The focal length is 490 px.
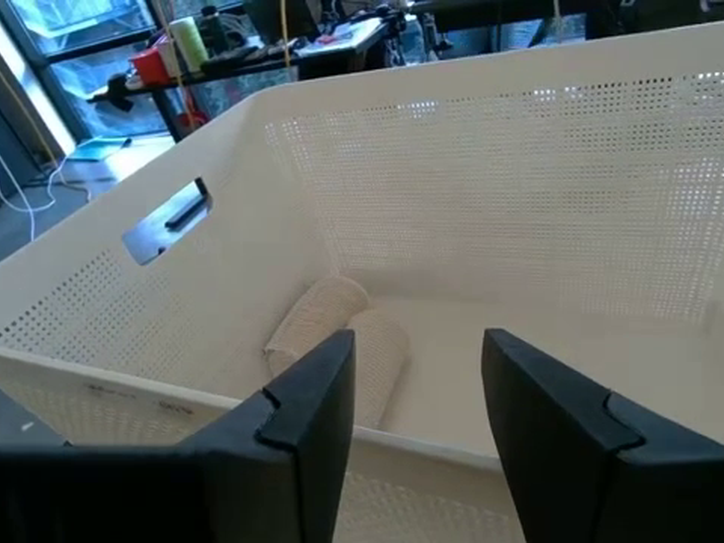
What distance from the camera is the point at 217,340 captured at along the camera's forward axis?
0.367m

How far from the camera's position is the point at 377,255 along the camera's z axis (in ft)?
1.512

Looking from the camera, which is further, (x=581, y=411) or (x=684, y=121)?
(x=684, y=121)

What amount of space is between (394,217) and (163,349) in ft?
0.705

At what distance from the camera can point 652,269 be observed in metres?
0.359

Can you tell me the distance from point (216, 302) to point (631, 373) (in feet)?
1.021

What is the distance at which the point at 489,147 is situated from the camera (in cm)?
35.8

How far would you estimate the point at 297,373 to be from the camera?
3.41 inches

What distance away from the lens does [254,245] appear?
0.402 metres

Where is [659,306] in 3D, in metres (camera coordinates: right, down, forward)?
(0.230, 0.027, 0.372)

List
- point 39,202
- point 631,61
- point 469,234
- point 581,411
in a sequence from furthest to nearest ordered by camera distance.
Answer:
point 39,202, point 469,234, point 631,61, point 581,411

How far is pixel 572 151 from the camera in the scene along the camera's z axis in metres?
0.336

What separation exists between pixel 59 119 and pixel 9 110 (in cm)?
35.3

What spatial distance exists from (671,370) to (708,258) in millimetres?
84

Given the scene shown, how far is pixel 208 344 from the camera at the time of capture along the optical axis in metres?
0.360

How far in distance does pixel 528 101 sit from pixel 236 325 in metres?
0.268

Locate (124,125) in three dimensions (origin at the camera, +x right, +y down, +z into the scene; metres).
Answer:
(-1.963, -1.203, 4.041)

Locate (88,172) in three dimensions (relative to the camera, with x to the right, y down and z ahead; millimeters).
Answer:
(-2150, -776, 3840)

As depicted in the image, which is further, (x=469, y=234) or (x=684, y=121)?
(x=469, y=234)

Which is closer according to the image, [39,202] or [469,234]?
[469,234]

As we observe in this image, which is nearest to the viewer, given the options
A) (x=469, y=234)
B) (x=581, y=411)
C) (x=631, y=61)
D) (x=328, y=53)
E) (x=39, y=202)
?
(x=581, y=411)

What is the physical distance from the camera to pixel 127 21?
137.47 inches

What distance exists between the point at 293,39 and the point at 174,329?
210.8cm
